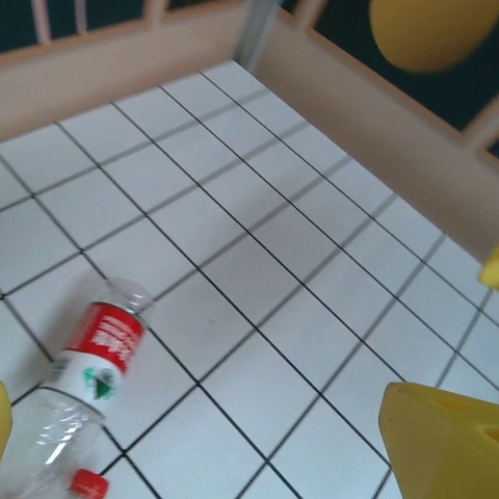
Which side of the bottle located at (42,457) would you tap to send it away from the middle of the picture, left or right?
right
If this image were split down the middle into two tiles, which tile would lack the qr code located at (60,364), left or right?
right
